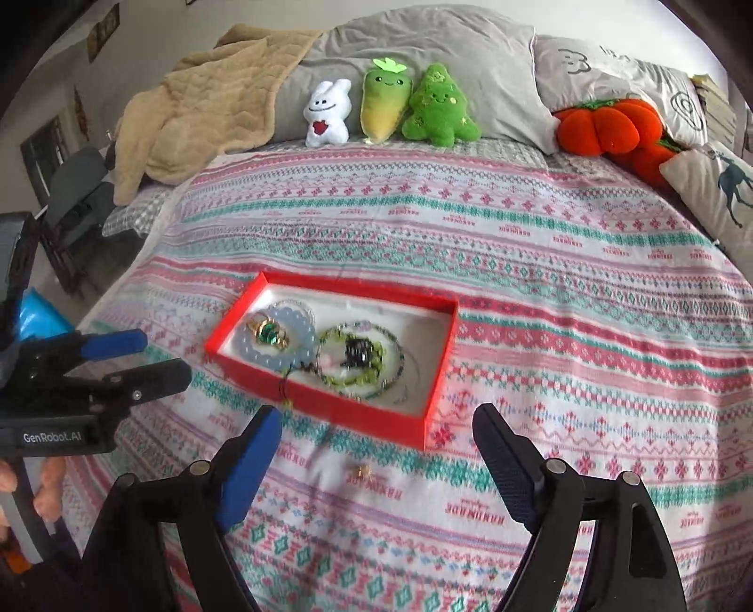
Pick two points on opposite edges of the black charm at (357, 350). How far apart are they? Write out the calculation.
True size ≈ 2.0 cm
Endpoints: (354, 367), (361, 338)
Apparent size = √((361 − 354)² + (367 − 338)²) = 30 px
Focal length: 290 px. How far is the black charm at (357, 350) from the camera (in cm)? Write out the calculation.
Depth = focal length × true size / apparent size = 290 × 2.0 / 30 = 19.3 cm
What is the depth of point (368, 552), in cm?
14.4
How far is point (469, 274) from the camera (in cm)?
27.0
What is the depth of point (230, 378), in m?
0.246
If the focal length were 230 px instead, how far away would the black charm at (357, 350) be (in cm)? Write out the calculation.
Depth = focal length × true size / apparent size = 230 × 2.0 / 30 = 15.3 cm
